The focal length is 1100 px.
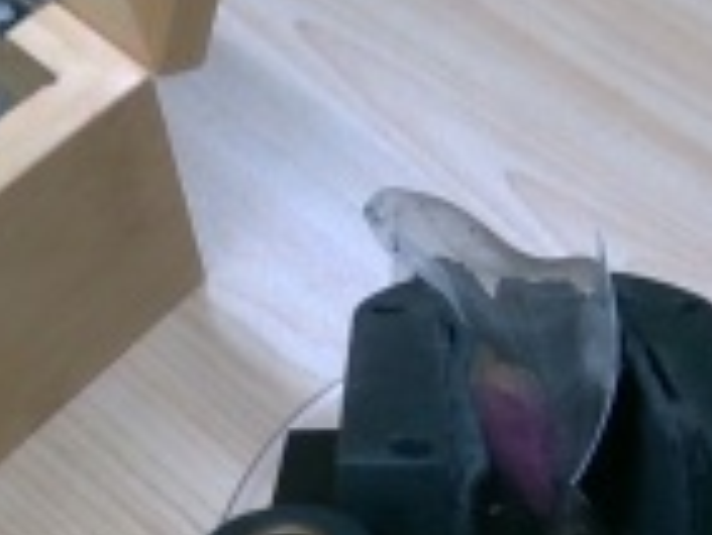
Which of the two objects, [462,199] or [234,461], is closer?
[234,461]

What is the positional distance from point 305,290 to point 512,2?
0.364 ft

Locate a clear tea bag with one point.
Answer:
[507,259]

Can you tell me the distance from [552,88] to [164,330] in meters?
0.12

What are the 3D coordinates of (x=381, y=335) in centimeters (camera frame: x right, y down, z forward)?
(0.2, 0.6, 9.3)

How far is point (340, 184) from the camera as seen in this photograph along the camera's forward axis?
28.2 cm

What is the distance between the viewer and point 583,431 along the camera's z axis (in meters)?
0.09

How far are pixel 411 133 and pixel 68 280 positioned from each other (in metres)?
0.10

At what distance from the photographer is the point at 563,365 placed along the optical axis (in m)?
0.09

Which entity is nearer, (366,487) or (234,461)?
(366,487)

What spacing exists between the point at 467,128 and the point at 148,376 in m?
0.10

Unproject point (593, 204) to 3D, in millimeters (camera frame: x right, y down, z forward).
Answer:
(61, -16, 278)

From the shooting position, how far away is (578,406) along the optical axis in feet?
0.30

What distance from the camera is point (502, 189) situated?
0.28 m

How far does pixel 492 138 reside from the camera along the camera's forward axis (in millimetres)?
289

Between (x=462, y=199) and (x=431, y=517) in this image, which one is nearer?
(x=431, y=517)

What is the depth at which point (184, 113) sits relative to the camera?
295 millimetres

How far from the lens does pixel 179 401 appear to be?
0.25 meters
